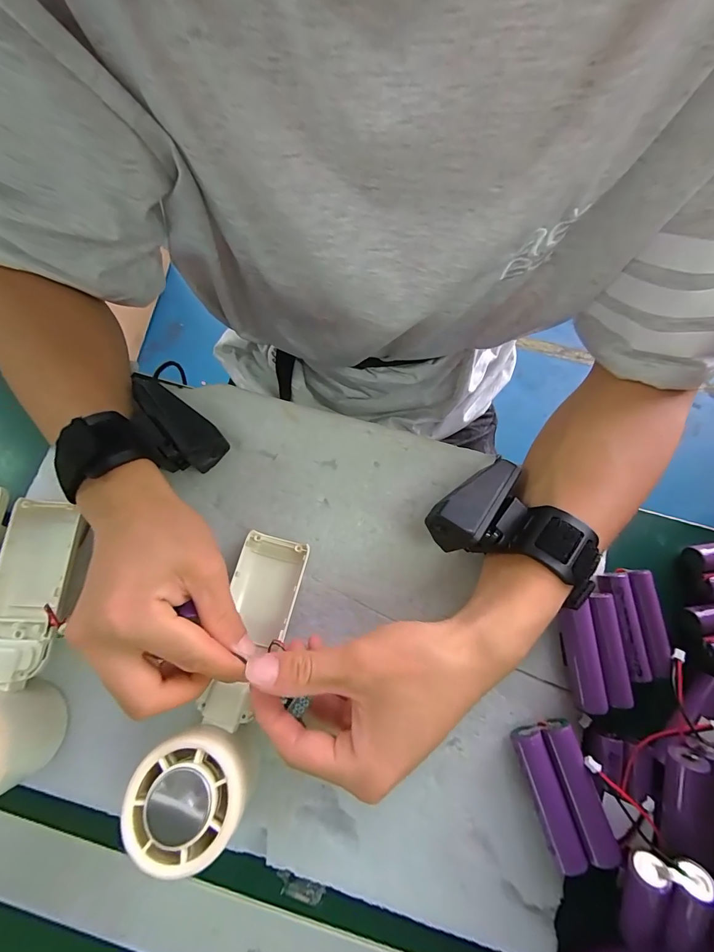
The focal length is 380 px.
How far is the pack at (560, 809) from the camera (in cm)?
22.0
